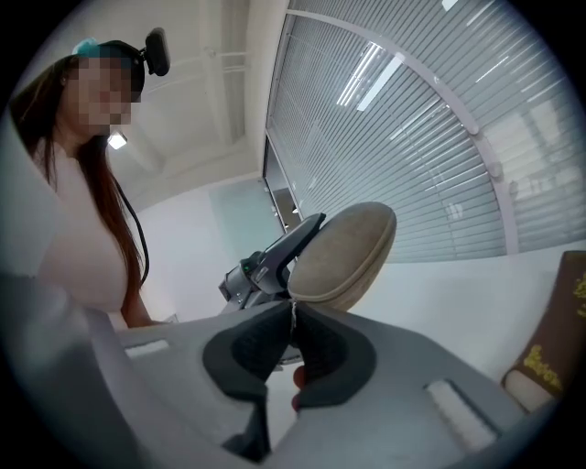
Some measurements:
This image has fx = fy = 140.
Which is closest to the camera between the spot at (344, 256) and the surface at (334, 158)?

the spot at (344, 256)

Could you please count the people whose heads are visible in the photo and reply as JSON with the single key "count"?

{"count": 1}

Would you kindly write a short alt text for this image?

Fisheye view from a gripper holding a rounded tan object in a bright room, with a long-haired person wearing head-mounted gear nearby.

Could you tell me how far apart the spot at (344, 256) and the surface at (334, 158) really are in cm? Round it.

about 65 cm

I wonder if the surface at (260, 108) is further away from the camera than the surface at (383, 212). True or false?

true

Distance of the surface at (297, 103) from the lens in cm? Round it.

about 69 cm

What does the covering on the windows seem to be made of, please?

It seems to be made of thin horizontal slats, like those of metal or plastic blinds.

